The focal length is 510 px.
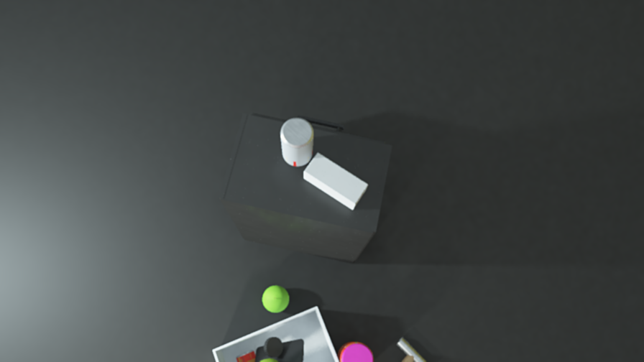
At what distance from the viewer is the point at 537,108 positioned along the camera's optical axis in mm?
1737

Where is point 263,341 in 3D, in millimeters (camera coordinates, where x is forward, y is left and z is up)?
(1480, 170, -467)

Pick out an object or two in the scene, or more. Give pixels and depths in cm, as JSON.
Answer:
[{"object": "can", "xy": [297, 141], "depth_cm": 102.0}, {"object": "block", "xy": [335, 181], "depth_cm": 107.5}, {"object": "cap", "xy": [273, 347], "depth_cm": 139.1}]

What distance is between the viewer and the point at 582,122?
1.729m

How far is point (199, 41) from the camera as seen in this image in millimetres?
1764

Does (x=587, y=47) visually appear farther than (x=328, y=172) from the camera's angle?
Yes

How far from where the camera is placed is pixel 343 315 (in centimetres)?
151.3

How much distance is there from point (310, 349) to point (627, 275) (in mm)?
1006

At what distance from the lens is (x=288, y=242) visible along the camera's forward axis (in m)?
1.438

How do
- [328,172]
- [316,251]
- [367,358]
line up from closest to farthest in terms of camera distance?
[328,172], [367,358], [316,251]

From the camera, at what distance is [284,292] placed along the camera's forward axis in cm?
147.1

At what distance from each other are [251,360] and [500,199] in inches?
36.02

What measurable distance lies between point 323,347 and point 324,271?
8.67 inches

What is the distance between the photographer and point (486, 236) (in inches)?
63.00

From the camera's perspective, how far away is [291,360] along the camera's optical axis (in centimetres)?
138.1

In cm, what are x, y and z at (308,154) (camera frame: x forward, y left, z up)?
(108.4, 2.8, 5.7)

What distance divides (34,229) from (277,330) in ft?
2.632

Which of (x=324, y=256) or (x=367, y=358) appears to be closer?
(x=367, y=358)
